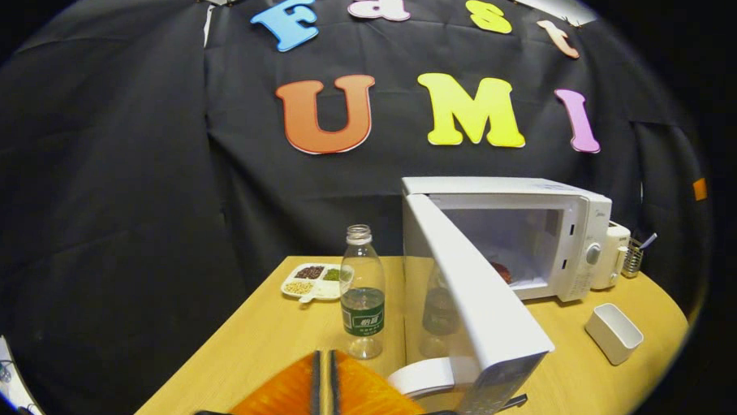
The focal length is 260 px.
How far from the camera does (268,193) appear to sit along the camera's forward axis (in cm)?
73.7

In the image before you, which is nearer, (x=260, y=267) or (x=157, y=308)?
(x=157, y=308)

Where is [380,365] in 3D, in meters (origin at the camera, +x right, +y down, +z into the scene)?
(0.024, 0.242, 0.292)

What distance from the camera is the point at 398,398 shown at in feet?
0.26

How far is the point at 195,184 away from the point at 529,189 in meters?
0.80

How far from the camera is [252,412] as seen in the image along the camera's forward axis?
0.198 ft

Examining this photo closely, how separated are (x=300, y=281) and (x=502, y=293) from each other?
19.34 inches

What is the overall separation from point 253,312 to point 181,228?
0.37 meters

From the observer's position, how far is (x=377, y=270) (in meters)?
0.30

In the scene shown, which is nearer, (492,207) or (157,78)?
(492,207)

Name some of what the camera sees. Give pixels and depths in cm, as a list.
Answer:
- table (271, 334): 35.8 cm

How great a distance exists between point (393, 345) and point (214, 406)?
276 mm

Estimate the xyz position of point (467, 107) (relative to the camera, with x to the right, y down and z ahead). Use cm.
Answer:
(32.7, -37.2, 74.2)

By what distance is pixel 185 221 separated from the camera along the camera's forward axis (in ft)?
1.93

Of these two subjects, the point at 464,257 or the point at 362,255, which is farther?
the point at 362,255

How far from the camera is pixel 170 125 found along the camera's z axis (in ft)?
1.78

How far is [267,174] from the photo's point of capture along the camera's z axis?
2.389 feet

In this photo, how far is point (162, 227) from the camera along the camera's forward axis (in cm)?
52.4
